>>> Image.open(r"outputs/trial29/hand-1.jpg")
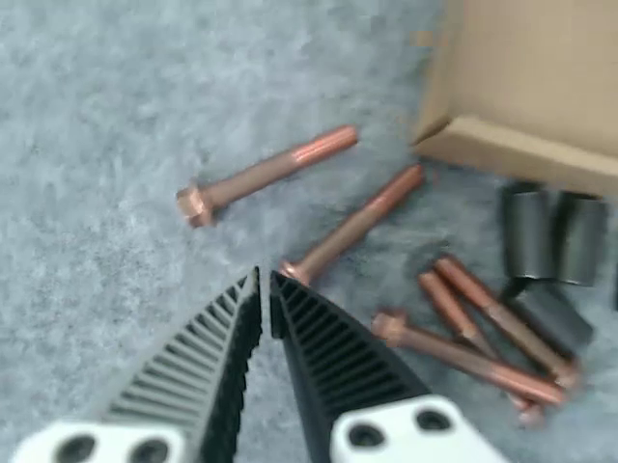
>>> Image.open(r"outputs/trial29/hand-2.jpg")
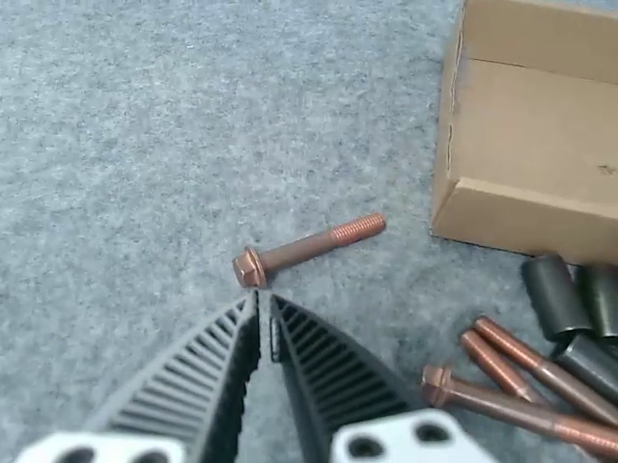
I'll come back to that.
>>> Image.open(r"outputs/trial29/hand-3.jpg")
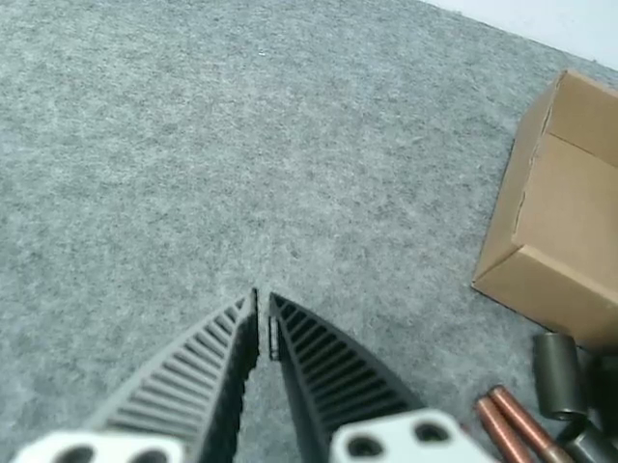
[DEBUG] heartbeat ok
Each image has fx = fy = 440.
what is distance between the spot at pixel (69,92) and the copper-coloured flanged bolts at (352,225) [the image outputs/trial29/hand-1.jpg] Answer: The distance is about 4.4 inches.
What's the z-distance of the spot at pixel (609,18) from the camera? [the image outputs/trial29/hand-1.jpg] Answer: 6.1 inches from the camera.
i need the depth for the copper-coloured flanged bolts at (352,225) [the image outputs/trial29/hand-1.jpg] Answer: Maybe 6.3 inches.
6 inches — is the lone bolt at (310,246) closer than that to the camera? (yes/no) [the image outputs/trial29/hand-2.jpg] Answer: No.
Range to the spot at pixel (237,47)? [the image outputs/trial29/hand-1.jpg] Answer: Roughly 6.4 inches.
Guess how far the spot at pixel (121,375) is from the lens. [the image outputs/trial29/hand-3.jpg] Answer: The camera is 8.1 inches from the spot at pixel (121,375).
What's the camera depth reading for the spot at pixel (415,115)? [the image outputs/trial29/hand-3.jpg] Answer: I'd say 12.8 inches.
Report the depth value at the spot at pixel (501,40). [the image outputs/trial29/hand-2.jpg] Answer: About 10.4 inches.
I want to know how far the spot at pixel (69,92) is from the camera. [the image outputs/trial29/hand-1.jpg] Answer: 6.2 inches or so.
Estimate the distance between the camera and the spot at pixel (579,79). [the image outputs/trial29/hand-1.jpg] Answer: Maybe 6.0 inches.
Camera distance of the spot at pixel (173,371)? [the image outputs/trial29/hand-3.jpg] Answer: The depth is 3.8 inches.
